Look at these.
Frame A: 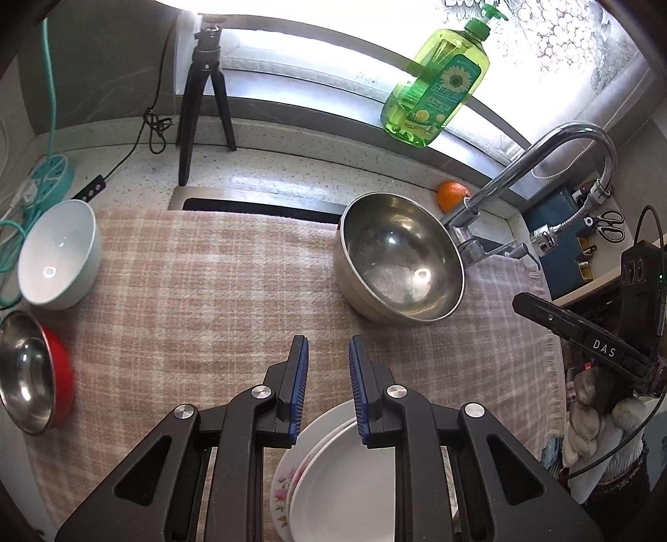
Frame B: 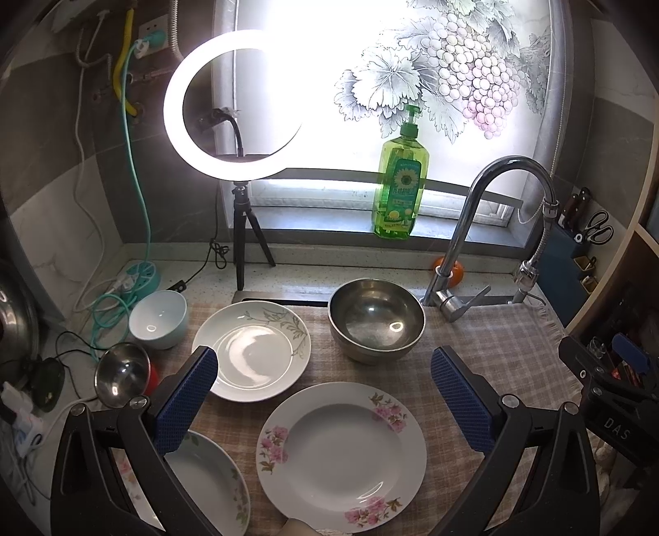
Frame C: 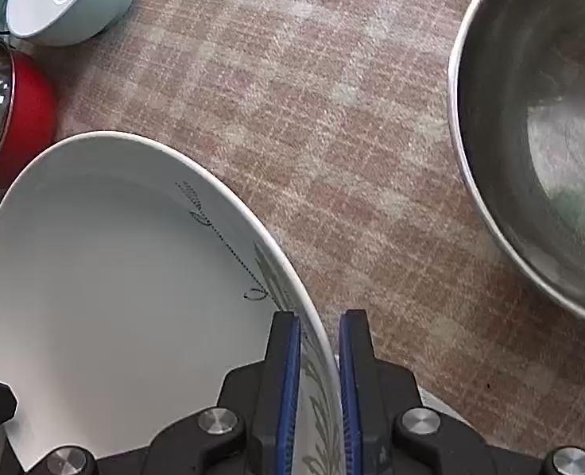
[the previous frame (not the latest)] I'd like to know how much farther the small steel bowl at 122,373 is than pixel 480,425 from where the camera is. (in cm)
21.6 cm
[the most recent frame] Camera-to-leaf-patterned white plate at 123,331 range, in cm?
18.5 cm
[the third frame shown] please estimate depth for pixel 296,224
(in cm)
24.1 cm
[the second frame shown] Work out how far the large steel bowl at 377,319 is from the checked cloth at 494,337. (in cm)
24.8 cm
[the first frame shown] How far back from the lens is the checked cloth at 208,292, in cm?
22.4 cm
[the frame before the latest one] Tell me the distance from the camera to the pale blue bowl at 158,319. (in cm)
36.2 cm
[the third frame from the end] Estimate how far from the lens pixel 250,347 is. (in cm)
22.0 cm
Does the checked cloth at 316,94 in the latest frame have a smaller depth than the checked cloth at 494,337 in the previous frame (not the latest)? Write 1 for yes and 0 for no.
1
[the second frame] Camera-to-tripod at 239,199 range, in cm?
42.8 cm
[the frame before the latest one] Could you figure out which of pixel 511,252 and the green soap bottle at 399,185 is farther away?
pixel 511,252
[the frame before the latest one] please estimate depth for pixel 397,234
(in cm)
52.8 cm
